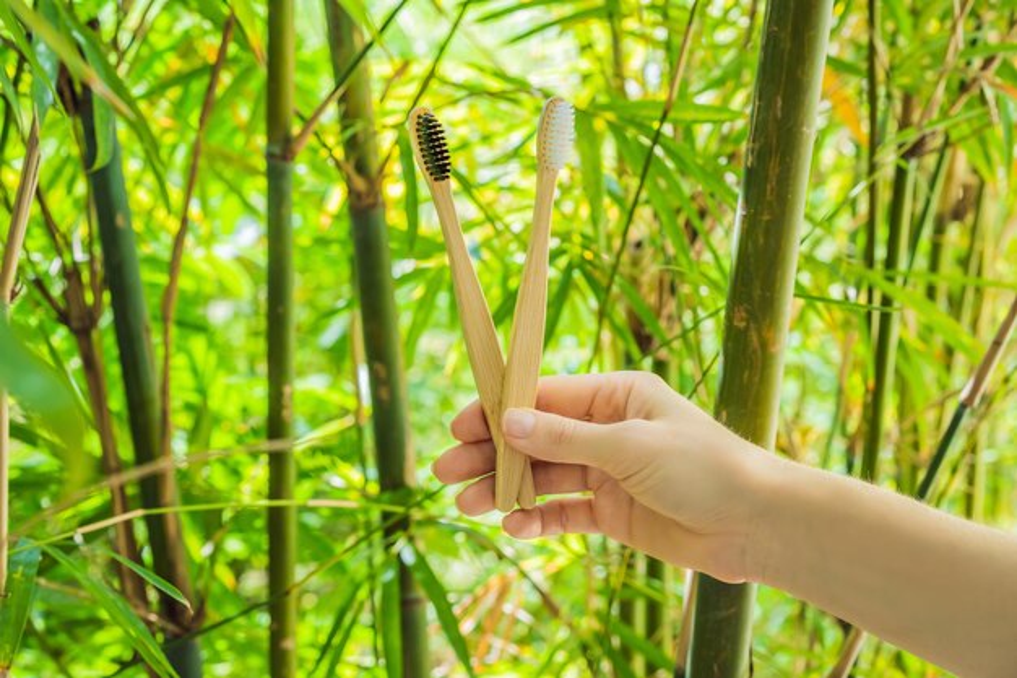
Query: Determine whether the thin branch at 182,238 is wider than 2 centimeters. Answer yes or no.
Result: No.
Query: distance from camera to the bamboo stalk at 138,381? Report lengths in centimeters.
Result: 138.0 centimeters.
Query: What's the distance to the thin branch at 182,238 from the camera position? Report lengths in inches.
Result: 54.5 inches.
